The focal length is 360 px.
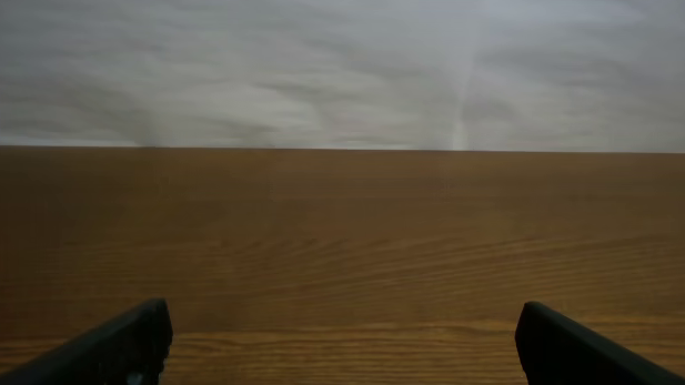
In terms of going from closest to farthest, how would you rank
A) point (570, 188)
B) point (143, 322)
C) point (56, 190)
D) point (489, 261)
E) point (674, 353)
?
point (143, 322), point (674, 353), point (489, 261), point (56, 190), point (570, 188)

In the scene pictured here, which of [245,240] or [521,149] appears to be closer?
[245,240]

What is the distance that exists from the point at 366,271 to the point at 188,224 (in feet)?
0.723

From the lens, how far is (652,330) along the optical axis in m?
0.321

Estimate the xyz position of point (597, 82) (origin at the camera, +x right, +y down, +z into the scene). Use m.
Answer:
(0.442, -0.190, 0.617)

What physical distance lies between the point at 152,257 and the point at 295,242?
0.493 ft

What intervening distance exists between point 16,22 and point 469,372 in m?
0.714

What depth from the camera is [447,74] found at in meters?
0.592

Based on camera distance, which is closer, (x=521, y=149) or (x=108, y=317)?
(x=108, y=317)

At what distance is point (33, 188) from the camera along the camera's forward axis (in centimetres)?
47.9

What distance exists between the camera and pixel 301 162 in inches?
23.10

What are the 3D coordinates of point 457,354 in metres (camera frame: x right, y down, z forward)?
(0.094, 0.132, 0.291)

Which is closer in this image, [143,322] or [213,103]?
[143,322]

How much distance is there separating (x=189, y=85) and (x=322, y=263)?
382 millimetres

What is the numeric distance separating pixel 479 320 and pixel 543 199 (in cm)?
28.2

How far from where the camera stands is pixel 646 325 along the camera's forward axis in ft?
1.067

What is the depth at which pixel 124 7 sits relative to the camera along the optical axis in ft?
1.658

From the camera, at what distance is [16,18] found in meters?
0.501

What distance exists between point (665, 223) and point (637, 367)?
0.566m

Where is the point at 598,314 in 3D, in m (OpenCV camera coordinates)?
(0.241, 0.115, 0.336)

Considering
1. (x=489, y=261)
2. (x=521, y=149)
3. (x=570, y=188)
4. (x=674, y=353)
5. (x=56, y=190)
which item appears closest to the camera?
(x=674, y=353)

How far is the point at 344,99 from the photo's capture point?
1.970 ft

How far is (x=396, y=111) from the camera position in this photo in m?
0.619
